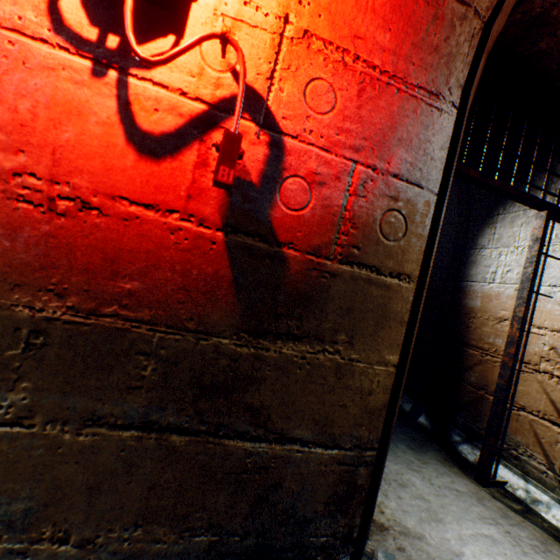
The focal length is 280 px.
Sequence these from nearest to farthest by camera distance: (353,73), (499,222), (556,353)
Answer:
1. (353,73)
2. (556,353)
3. (499,222)

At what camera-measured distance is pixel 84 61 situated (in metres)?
0.74

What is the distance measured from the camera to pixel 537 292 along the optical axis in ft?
7.00

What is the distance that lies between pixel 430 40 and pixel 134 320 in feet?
4.48

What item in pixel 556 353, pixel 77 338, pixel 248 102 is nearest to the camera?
pixel 77 338

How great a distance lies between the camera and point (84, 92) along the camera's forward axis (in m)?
0.74

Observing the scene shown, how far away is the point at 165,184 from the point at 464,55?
1.18m

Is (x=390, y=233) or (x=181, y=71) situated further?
(x=390, y=233)

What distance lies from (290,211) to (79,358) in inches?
29.2

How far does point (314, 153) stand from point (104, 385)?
37.1 inches

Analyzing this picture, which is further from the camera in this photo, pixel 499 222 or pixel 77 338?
pixel 499 222

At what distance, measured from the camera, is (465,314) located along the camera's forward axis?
2.84m

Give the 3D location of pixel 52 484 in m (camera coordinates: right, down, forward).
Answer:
(-0.63, 0.56, 0.77)

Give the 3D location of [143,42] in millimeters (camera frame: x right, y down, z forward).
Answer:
(-375, -655, 771)

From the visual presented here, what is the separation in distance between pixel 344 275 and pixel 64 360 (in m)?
0.87

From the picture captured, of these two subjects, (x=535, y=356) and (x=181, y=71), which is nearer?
(x=181, y=71)

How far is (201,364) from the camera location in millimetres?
856

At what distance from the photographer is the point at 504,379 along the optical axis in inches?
82.0

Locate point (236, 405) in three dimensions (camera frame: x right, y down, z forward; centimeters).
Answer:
(-14, 40, 89)

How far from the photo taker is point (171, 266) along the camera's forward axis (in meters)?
0.82

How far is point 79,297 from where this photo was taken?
30.1 inches

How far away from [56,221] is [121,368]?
435mm

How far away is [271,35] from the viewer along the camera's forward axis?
0.86 m
